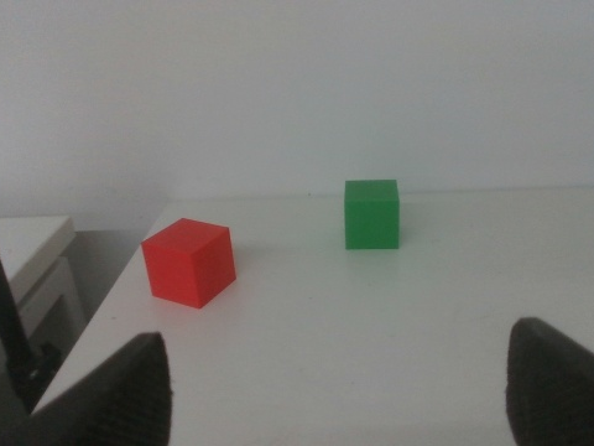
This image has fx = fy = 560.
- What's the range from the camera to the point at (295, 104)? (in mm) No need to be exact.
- Approximately 605 millimetres.
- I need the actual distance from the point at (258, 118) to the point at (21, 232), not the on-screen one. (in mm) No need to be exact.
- It comes to 283 millimetres.
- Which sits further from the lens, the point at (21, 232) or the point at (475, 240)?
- I think the point at (21, 232).
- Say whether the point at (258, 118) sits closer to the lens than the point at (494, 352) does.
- No
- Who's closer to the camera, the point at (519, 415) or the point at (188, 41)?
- The point at (519, 415) is nearer the lens.
